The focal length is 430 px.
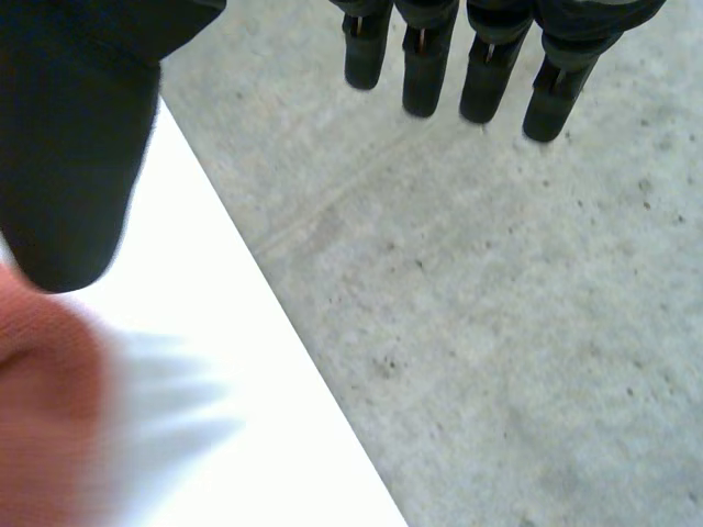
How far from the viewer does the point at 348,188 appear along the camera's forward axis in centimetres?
53.4

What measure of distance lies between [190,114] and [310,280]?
12.38 inches

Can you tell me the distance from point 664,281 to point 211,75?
24.44 inches

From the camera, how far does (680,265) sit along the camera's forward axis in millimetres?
418

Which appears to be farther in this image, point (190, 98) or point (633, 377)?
point (190, 98)

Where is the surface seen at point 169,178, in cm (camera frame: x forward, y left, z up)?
(49.0, 20.2, 9.3)

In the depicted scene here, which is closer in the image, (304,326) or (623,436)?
(623,436)

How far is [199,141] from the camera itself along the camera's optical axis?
2.015 feet

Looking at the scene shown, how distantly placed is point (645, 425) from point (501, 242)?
220 mm

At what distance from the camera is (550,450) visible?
425mm

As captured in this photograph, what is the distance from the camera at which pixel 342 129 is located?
0.55 metres

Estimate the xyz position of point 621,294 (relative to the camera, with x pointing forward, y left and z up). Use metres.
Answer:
(0.429, -0.273, -0.035)

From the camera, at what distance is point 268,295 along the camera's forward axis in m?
0.51

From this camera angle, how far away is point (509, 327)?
45.5cm

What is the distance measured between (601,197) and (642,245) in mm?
62

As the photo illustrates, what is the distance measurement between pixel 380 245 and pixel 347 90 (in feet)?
0.69

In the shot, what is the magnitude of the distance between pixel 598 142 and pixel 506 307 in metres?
0.20

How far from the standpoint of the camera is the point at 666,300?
417mm

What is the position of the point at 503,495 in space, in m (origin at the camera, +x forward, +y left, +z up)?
(0.431, -0.157, -0.237)

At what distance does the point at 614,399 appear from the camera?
41.6 cm

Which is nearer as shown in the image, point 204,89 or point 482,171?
point 482,171
